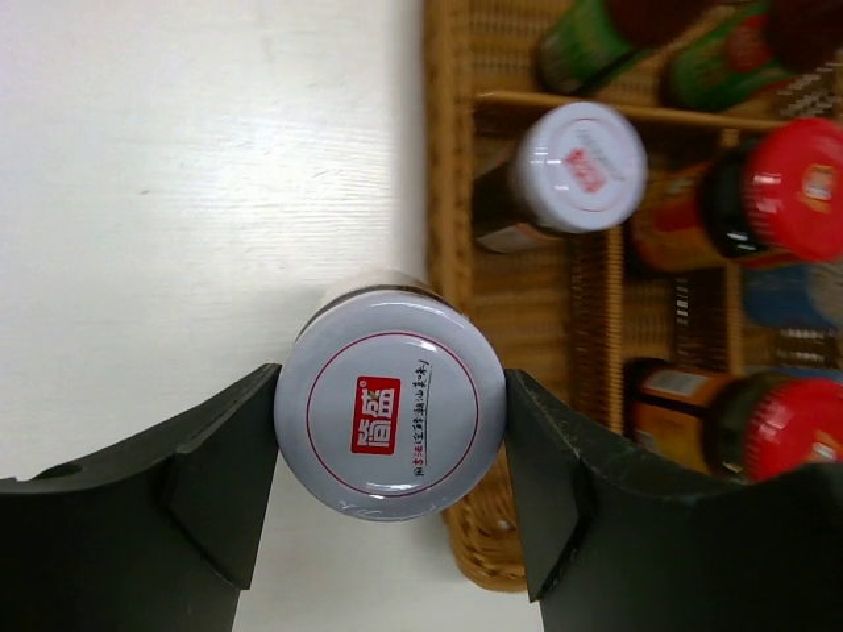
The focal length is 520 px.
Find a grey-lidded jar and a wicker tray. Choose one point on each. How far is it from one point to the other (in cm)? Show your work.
Grey-lidded jar: pixel (390, 395), depth ≈ 13.0 cm
Wicker tray: pixel (557, 310), depth ≈ 34.8 cm
Gap in the image plane ≈ 10.7 cm
Depth gap = 34.8 − 13.0 = 21.8 cm
Distance = √(gap in the image plane² + depth gap²) = √(10.7² + 21.8²) = 24.3 cm
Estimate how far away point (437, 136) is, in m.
0.283
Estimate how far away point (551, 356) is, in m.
0.346
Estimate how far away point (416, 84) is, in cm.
33.0
